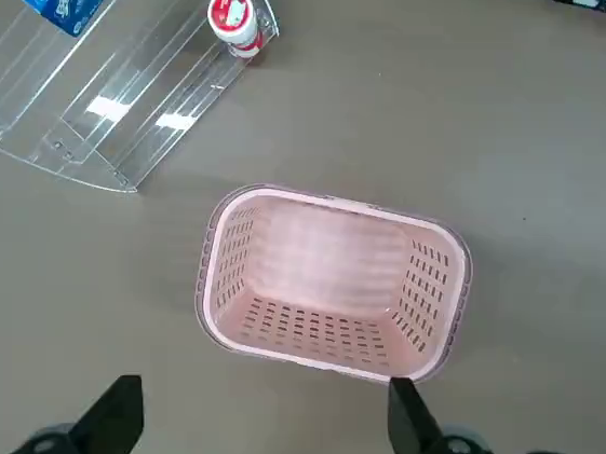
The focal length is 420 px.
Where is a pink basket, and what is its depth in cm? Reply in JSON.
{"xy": [333, 284], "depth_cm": 64.7}
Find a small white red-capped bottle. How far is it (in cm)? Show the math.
Pixel: (231, 14)
Endpoints: (214, 31), (256, 17)
Size in pixels = sqrt((256 - 214)^2 + (31 - 17)^2) = 44 px
Actual size: about 5.2 cm
Depth = focal length * actual size / size in pixels = 420 * 5.2 / 44 = 49.6 cm
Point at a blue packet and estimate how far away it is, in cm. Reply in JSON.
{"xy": [68, 4], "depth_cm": 38.1}
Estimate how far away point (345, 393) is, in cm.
68.0
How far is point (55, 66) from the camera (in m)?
0.611
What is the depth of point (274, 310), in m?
0.620
